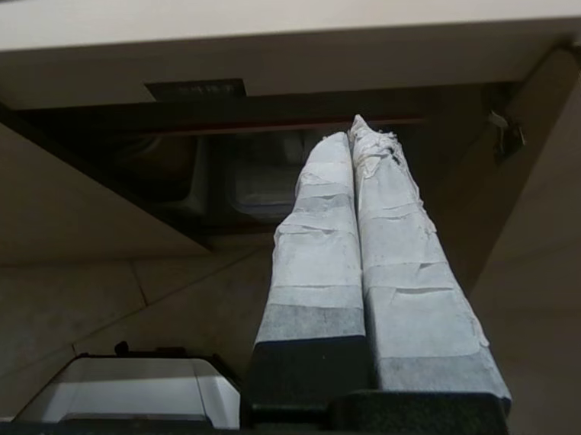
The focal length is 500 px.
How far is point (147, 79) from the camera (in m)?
0.324
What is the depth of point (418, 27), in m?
0.263
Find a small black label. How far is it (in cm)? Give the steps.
Pixel: (192, 91)
Edge pixels: (151, 93), (244, 88)
Apparent size = √((244 - 151)² + (93 - 88)²) = 93 px
True size ≈ 6.6 cm
Depth = focal length · true size / apparent size = 500 · 6.6 / 93 = 35.5 cm
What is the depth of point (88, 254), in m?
1.003
